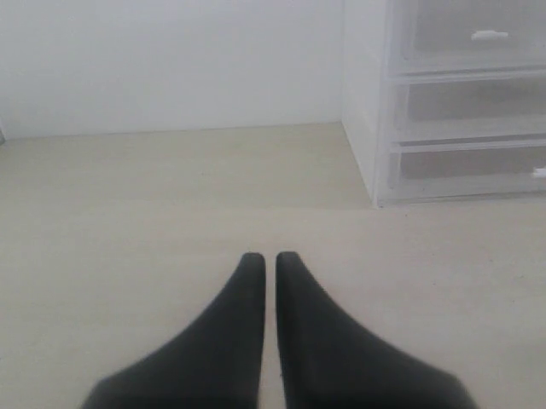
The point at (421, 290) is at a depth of 36.0 centimetres.
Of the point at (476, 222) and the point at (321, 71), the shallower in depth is the point at (476, 222).
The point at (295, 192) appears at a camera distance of 50.5 centimetres.
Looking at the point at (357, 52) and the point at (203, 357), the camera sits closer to the point at (203, 357).
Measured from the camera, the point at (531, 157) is 44.5 centimetres away.
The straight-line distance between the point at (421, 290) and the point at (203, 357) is 33.3 centimetres.
